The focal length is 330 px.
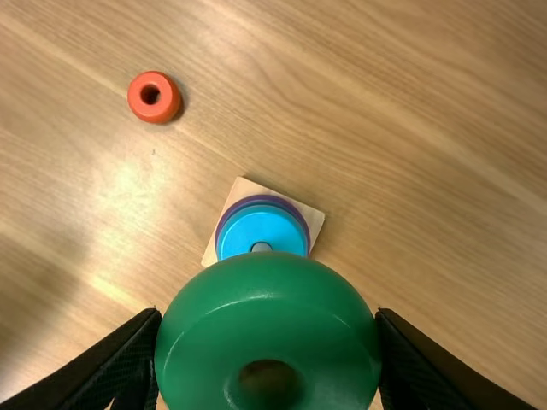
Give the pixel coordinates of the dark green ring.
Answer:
[269,295]

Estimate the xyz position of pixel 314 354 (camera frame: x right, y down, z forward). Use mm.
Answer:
(11, 34, 76)

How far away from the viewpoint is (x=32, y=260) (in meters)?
0.306

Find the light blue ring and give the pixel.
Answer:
(261, 229)

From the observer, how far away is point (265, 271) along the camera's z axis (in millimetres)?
79

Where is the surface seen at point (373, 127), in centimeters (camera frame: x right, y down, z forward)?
(9.5, -7.1, 29.7)

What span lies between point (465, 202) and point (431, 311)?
10.7 centimetres

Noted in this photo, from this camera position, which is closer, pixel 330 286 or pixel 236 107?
pixel 330 286

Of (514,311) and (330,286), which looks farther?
(514,311)

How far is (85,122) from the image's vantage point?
29.7cm

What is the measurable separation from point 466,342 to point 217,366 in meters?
0.325

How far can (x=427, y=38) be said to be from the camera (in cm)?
29.0

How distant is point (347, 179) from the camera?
0.987 ft

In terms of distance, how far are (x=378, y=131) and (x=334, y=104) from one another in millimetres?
46

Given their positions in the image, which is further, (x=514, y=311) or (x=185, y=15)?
(x=514, y=311)

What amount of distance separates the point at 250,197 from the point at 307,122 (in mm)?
89

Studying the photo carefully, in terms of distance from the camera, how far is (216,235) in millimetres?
254

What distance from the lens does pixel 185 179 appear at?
301 mm

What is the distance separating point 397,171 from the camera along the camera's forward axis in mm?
300
